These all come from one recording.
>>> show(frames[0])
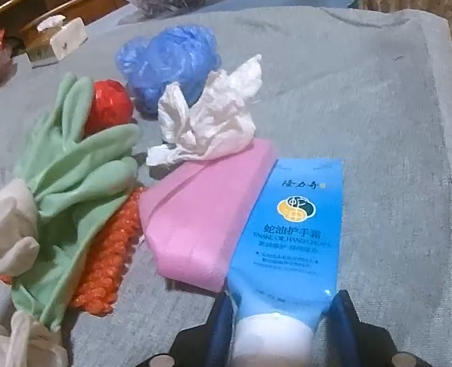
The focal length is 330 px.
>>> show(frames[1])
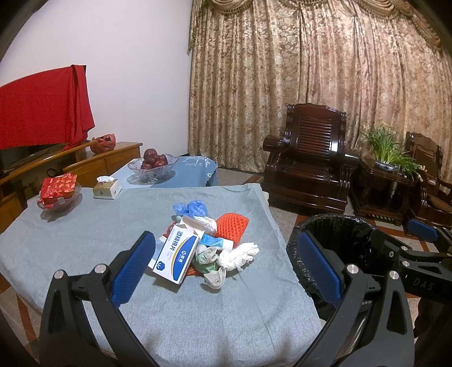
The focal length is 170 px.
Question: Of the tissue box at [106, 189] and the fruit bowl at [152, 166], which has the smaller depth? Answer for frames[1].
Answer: It looks like the tissue box is nearer.

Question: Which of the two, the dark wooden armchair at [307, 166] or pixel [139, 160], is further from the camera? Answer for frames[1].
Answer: The dark wooden armchair at [307, 166] is further away.

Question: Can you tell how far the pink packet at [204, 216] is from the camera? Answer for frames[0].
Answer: About 5.5 in.

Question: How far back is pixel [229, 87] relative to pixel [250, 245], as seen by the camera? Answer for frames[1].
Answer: Approximately 71.1 in.

